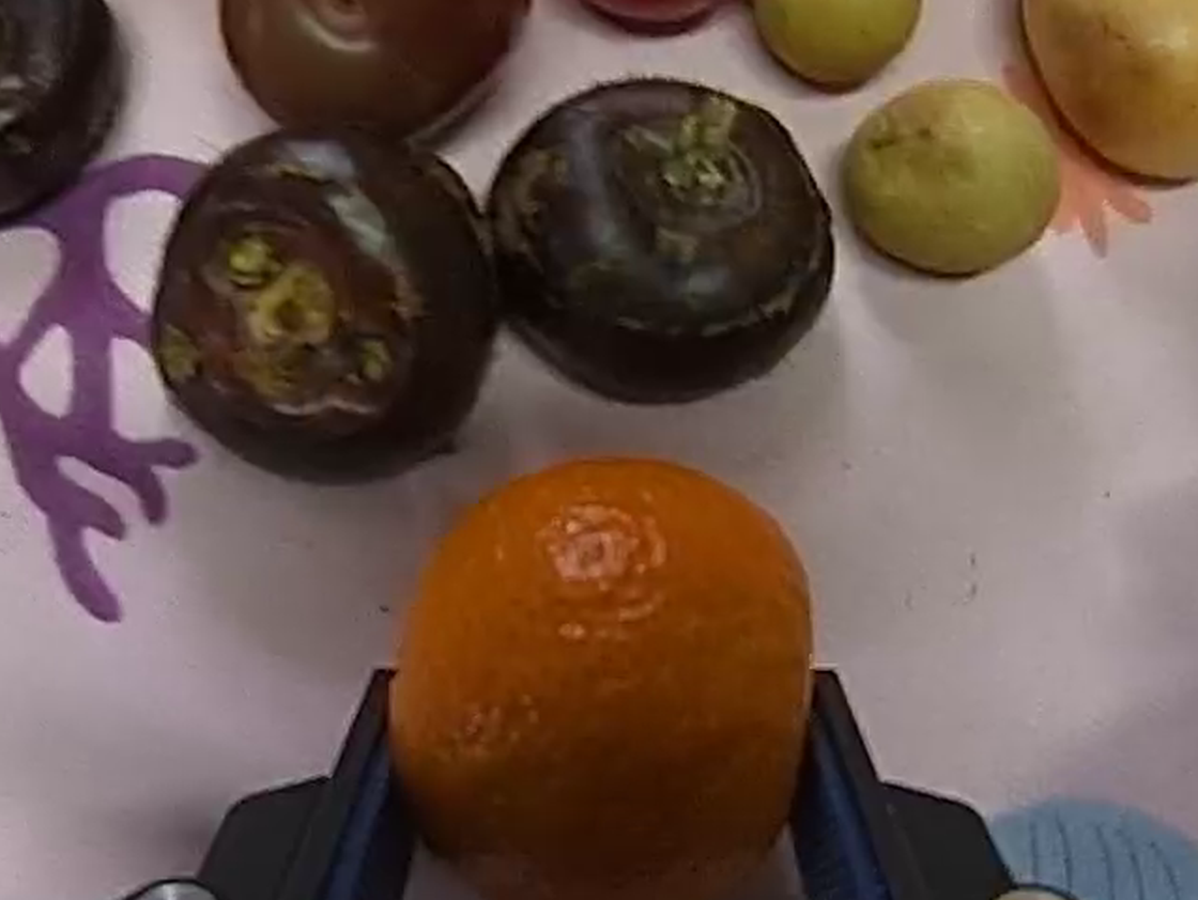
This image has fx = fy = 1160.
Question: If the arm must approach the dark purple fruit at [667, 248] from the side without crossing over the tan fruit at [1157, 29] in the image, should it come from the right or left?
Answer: Left.

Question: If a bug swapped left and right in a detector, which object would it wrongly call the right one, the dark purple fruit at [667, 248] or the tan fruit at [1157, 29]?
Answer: The dark purple fruit.

